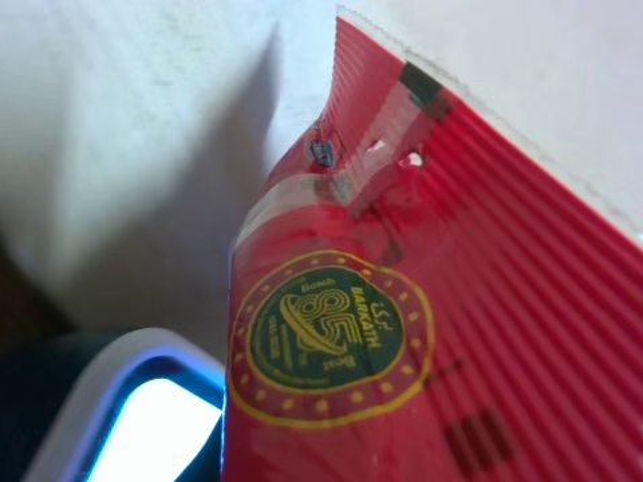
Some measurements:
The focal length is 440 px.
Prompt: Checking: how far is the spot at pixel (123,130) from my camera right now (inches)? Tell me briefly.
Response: From the lens, the spot at pixel (123,130) is about 5.8 inches away.

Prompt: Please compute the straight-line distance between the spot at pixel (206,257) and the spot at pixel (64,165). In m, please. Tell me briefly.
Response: Going straight from the spot at pixel (206,257) to the spot at pixel (64,165) covers 0.064 meters.

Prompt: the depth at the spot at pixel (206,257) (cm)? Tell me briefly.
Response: The spot at pixel (206,257) is at a depth of 17.9 centimeters.

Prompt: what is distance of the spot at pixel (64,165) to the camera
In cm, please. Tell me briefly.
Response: Looking through the camera, the spot at pixel (64,165) is about 15.6 centimeters away.

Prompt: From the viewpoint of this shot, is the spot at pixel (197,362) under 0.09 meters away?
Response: no

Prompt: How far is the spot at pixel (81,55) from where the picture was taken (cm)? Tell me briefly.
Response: The spot at pixel (81,55) lies at roughly 13.4 centimeters from the camera.

